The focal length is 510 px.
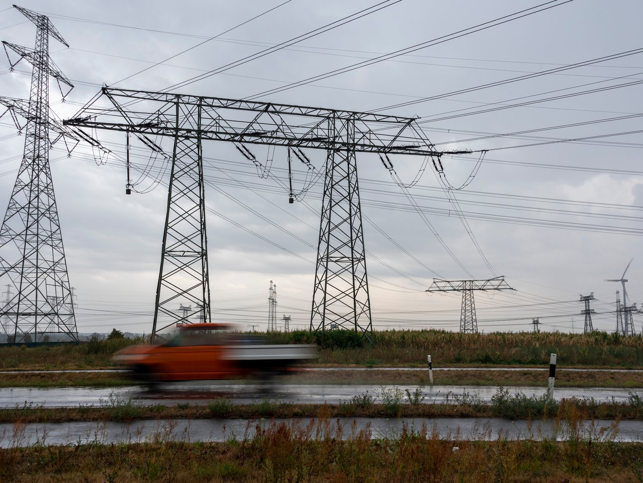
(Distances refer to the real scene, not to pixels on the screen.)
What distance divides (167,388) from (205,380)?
1.77m

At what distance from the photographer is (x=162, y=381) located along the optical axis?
615 inches

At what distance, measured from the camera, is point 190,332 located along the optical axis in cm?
1594

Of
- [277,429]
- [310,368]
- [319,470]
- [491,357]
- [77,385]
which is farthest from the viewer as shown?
[491,357]

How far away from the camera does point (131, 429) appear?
9.86 meters

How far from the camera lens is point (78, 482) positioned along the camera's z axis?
21.6 ft

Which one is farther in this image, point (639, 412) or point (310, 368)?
point (310, 368)

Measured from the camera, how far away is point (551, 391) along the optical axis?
38.3 feet

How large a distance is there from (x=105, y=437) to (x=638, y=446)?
9113 millimetres

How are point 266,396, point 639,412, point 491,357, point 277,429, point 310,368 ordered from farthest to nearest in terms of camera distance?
point 491,357
point 310,368
point 266,396
point 639,412
point 277,429

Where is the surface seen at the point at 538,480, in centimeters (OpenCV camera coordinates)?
(295, 325, 686)

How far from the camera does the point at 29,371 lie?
22.8 meters

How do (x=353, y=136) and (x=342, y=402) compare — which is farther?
(x=353, y=136)

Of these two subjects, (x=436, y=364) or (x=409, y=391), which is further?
(x=436, y=364)

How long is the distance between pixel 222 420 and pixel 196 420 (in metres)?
0.55

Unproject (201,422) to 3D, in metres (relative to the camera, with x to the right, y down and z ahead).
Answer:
(-2.51, 3.79, 10.63)

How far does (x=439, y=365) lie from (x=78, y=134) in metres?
23.4

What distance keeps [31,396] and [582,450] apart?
14.4 metres

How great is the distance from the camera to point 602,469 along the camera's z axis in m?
7.41

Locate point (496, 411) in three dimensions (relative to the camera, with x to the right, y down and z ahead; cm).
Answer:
(397, 386, 1146)

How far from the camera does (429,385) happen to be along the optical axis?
17.3m

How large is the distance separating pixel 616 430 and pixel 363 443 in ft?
14.4

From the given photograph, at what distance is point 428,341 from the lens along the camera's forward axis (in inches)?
1398
